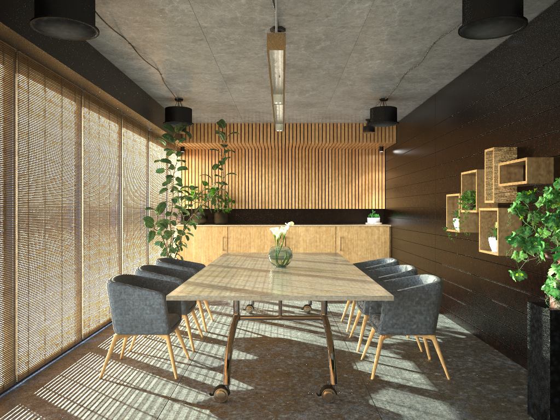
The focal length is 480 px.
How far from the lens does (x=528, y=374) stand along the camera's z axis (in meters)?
3.82

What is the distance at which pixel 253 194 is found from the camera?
11633mm

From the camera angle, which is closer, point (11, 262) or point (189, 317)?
point (11, 262)

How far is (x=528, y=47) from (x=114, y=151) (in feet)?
17.7

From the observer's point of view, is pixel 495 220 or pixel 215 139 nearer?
pixel 495 220

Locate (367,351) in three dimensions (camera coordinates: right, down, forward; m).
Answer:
(1.00, 1.61, 5.53)

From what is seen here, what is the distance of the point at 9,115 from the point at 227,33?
7.49 feet

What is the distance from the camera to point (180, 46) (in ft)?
18.3

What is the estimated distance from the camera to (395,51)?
5762 millimetres

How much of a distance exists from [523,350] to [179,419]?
3488mm

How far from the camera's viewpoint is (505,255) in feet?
16.4

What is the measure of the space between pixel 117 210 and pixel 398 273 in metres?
4.13

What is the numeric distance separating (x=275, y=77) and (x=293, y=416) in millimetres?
3018

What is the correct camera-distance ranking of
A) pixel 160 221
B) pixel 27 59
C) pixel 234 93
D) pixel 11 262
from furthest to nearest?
pixel 160 221 → pixel 234 93 → pixel 27 59 → pixel 11 262

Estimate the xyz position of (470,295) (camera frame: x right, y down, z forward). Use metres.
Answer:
(2.49, 1.12, 6.35)

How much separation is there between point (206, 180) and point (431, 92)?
5.83 metres

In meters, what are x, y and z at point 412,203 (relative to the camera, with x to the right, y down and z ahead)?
(2.51, -0.12, 9.22)

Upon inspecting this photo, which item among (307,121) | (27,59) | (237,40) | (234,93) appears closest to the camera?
(27,59)

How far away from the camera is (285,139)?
434 inches

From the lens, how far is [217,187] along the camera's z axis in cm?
1117

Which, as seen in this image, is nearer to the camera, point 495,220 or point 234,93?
point 495,220

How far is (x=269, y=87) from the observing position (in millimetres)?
7432

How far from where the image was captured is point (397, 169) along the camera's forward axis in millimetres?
10358
